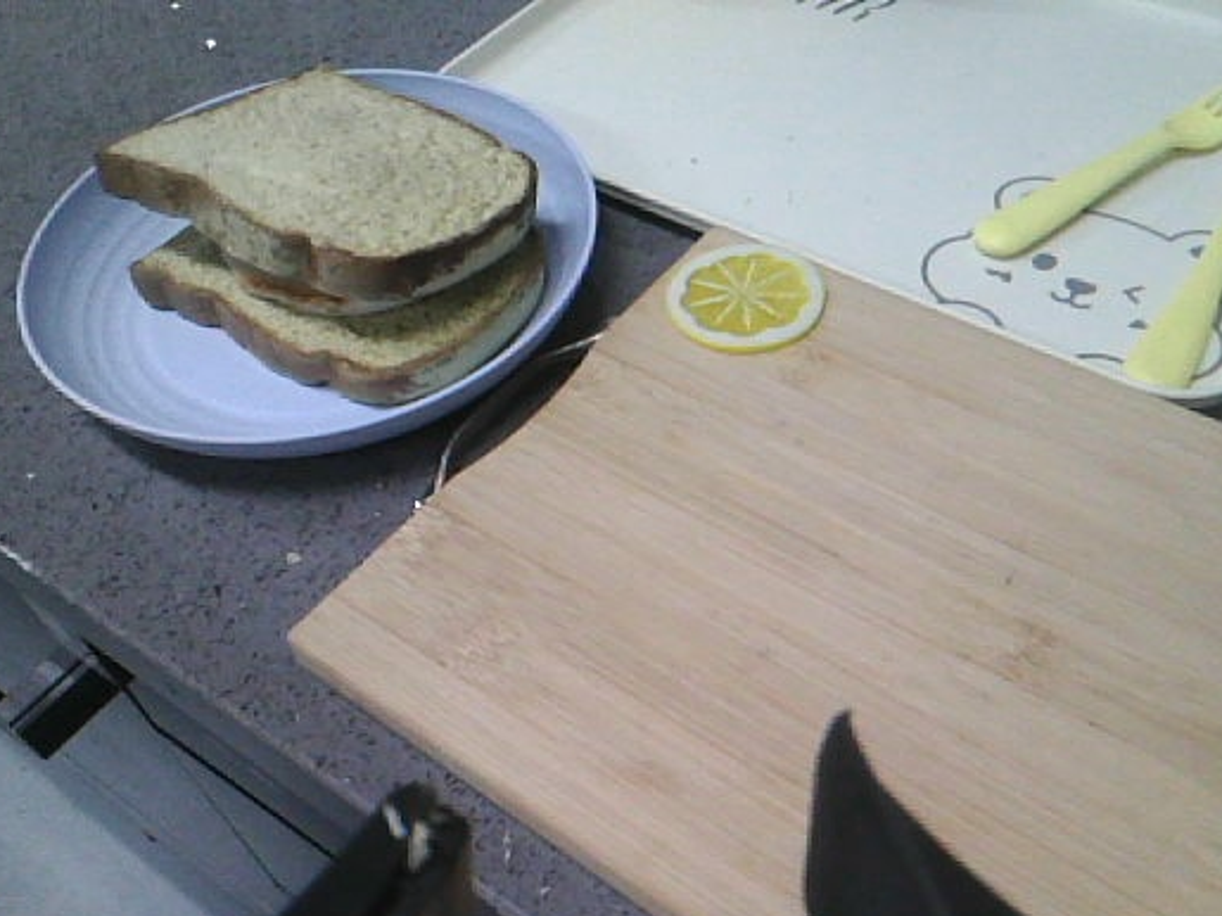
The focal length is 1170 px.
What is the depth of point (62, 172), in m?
0.538
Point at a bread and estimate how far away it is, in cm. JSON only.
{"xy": [354, 191], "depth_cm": 41.5}
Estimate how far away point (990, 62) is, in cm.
54.7
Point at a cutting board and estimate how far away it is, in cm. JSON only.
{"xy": [1080, 603], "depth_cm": 34.8}
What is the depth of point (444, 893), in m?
0.103
